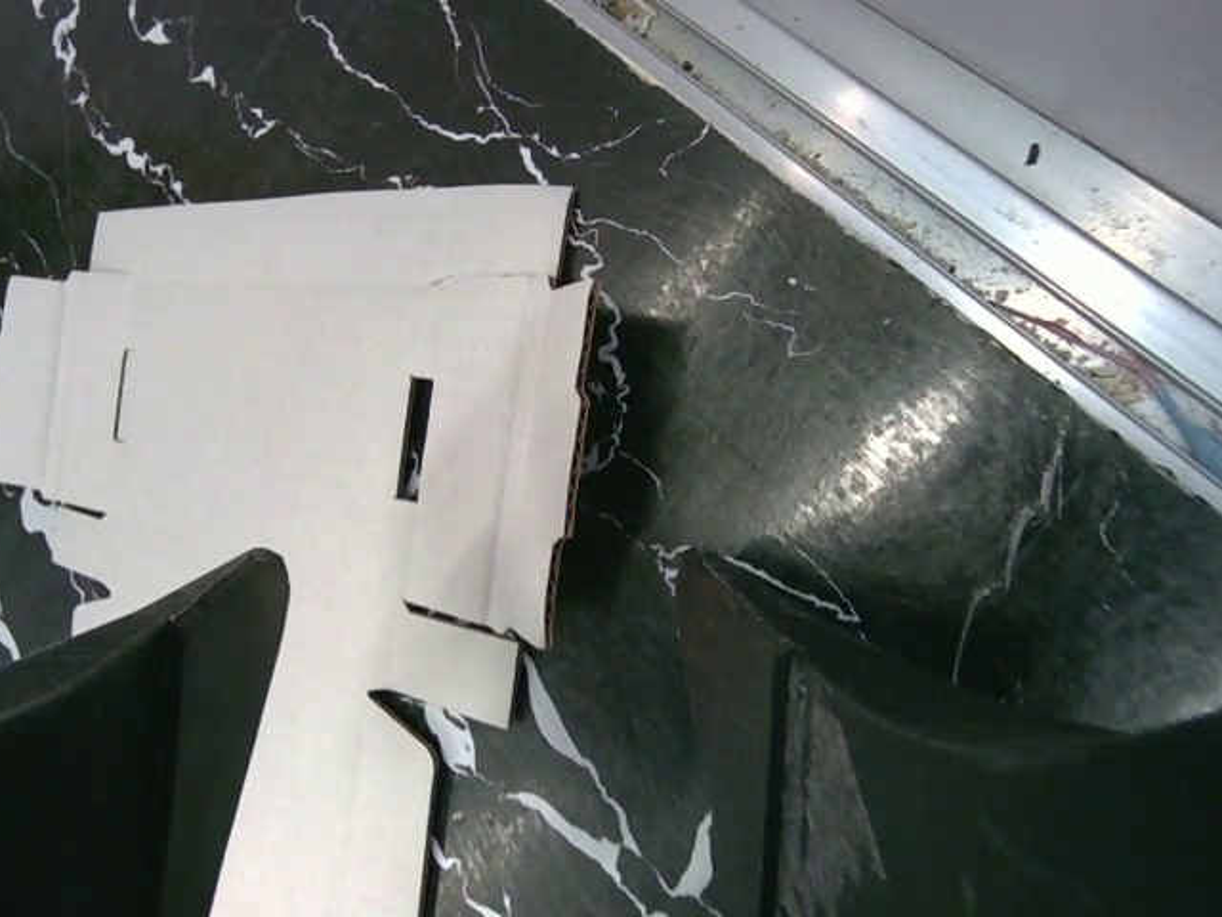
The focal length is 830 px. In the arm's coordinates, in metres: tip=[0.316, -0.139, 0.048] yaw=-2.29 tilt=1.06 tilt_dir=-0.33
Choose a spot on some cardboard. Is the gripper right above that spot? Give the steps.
Cardboard: at (207, 425)
Spot straight below the gripper: (531, 560)
Gap right in the picture ≈ -0.124 m
Gap up in the picture ≈ 0.037 m
Picture right, in the arm's axes = (cos(yaw), sin(yaw)) = (cos(-2.29), sin(-2.29)) = (-0.659, -0.752)
Picture up, in the arm's axes = (-sin(yaw), cos(yaw)) = (0.752, -0.659)
Move = gap right * picture right + gap up * picture up = -0.124 * (-0.659, -0.752) + 0.037 * (0.752, -0.659) = (0.110, 0.069) m
New position = tip + move = (0.316, -0.139) + (0.110, 0.069) = (0.426, -0.070) m
Length of the move = sqrt(0.110^2 + 0.069^2) = 0.130 m
Lined up (within 0.02 m)? 0.130 >= 0.02, so no
